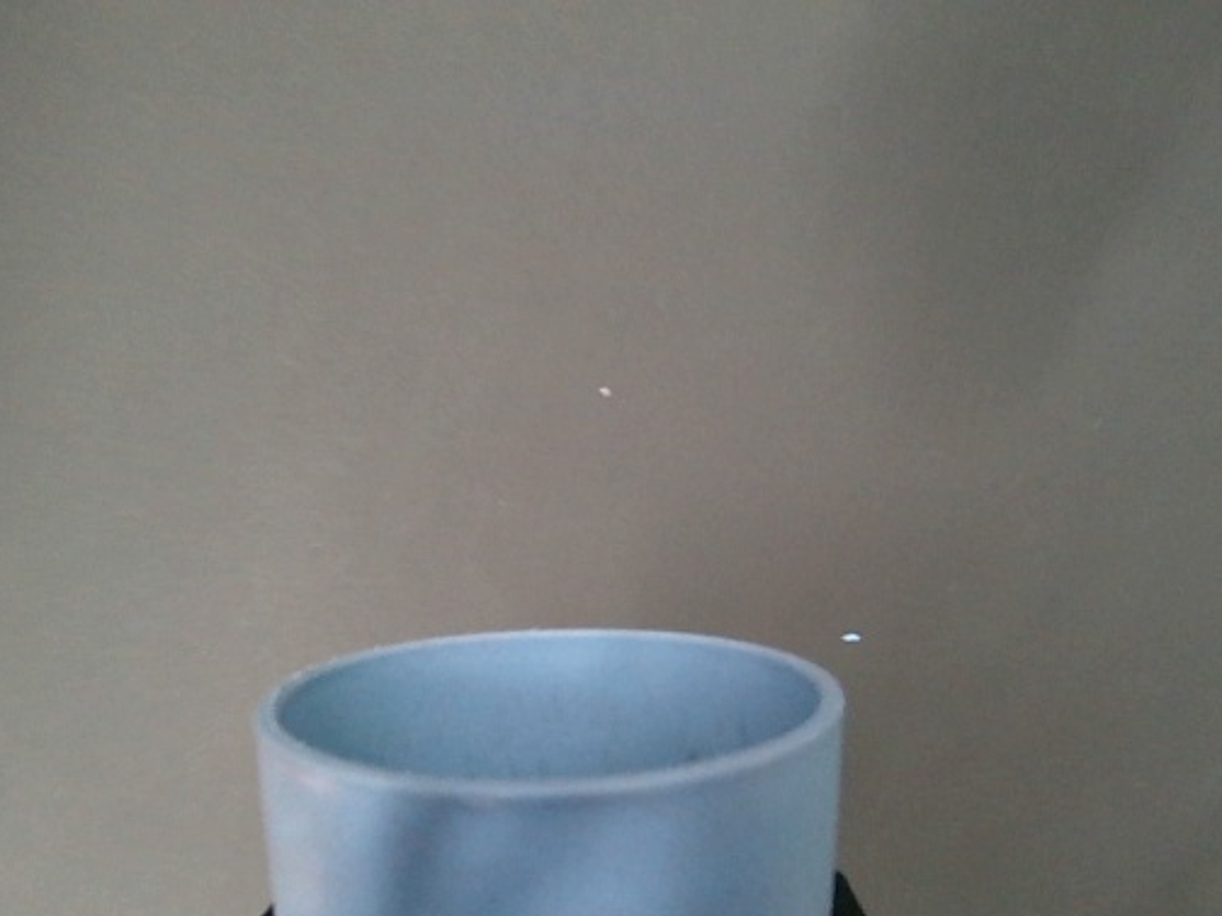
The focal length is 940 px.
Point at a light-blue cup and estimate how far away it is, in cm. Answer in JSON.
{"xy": [550, 844], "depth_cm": 9.5}
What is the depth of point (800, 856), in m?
0.11
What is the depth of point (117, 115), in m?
0.34
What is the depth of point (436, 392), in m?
0.38
